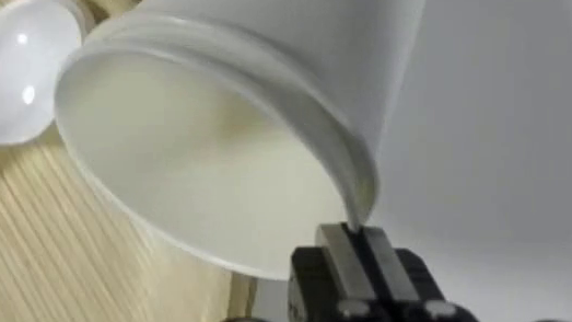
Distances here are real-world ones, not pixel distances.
The Euclidean distance from the point at (128, 150) to the point at (219, 278) measures 6cm.
The point at (492, 31) is at a depth of 26cm.
The point at (219, 278) lies at roughly 24cm from the camera.
The point at (128, 150) sits 19cm from the camera.
The point at (434, 255) sits 27cm from the camera.
The point at (564, 275) appears at a camera distance of 27cm.
The point at (61, 279) sits 26cm from the camera.
